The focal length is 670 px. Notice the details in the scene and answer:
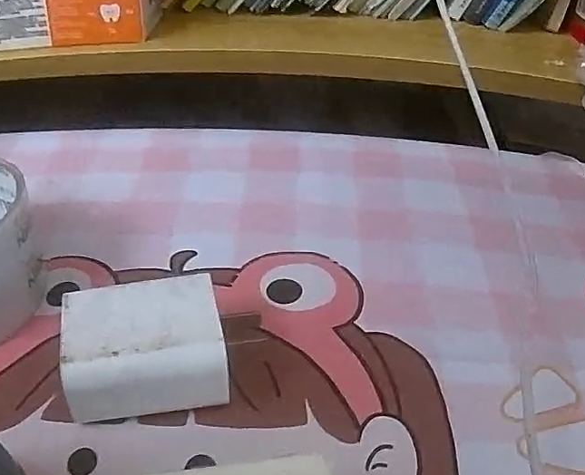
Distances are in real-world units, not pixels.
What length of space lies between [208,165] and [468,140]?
22.8 cm

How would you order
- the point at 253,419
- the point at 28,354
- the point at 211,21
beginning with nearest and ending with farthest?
the point at 253,419, the point at 28,354, the point at 211,21

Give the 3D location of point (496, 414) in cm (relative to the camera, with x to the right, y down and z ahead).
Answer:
(6.9, 5.7, 21.4)

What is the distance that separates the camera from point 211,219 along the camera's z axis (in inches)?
11.73

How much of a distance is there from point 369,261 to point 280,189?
6.5 centimetres

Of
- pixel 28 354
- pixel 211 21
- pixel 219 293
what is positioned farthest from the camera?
pixel 211 21

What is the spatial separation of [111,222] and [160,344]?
114 mm

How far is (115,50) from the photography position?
372 millimetres

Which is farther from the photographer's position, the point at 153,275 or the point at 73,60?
the point at 73,60

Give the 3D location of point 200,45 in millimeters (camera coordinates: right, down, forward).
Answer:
(-50, -111, 375)

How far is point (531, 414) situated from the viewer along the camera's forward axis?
21.5 centimetres

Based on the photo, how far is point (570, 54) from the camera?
40.1 centimetres

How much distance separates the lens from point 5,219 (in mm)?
222

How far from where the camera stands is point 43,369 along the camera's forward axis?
0.222 meters

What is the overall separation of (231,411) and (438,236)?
0.434 feet

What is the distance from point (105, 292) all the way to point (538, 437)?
151 mm

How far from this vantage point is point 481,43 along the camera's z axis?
0.400 metres

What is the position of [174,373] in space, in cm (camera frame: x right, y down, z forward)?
(-3.5, 4.0, 19.6)

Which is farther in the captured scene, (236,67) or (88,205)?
(236,67)

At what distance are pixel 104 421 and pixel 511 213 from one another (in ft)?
0.694

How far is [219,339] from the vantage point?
200 mm

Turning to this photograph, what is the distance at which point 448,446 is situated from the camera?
203 millimetres

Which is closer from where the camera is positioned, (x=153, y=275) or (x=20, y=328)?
(x=20, y=328)
